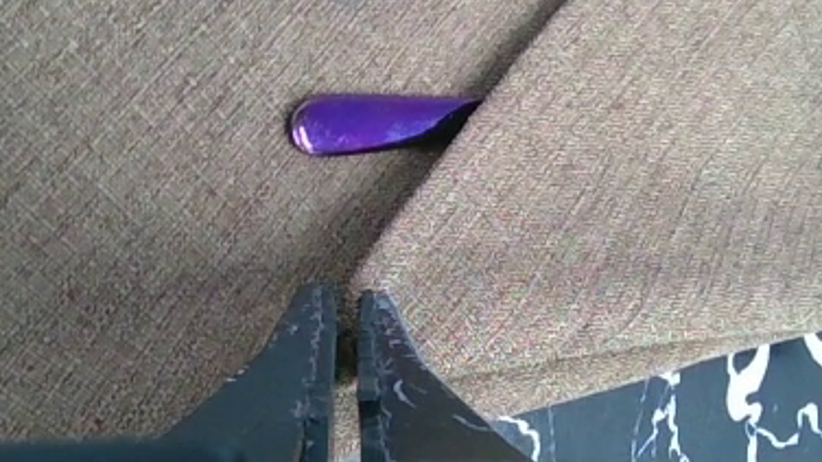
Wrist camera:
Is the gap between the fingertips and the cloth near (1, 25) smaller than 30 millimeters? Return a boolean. False
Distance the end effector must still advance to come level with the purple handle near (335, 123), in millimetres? 33
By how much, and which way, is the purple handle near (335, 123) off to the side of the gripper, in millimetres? 4 left
